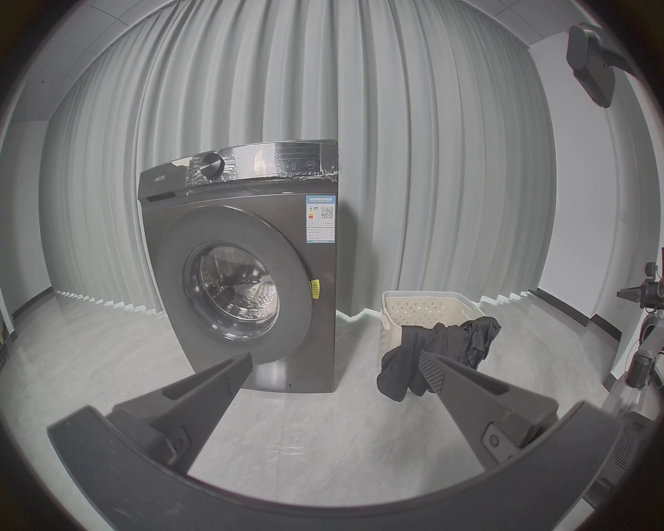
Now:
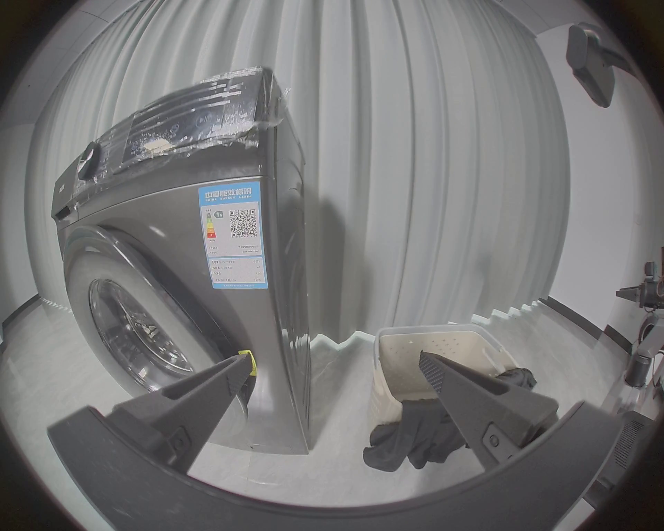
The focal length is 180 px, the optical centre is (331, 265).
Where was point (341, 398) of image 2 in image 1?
[356, 354]
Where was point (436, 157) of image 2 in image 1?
[427, 169]
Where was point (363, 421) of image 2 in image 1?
[374, 370]
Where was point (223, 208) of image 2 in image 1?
[318, 205]
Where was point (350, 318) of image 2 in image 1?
[360, 296]
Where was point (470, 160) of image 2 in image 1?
[456, 170]
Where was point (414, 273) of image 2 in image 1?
[411, 260]
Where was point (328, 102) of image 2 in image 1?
[345, 127]
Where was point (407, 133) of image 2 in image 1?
[405, 152]
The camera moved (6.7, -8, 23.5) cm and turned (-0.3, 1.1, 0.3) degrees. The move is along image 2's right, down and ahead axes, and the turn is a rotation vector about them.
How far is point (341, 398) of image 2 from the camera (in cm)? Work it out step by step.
Match in image 1: (356, 354)
Lens distortion: too large to triangulate
Depth by eye: about 60.5 cm
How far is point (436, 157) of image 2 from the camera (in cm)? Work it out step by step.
Match in image 1: (427, 169)
Lens distortion: too large to triangulate
Depth by eye: about 63.0 cm
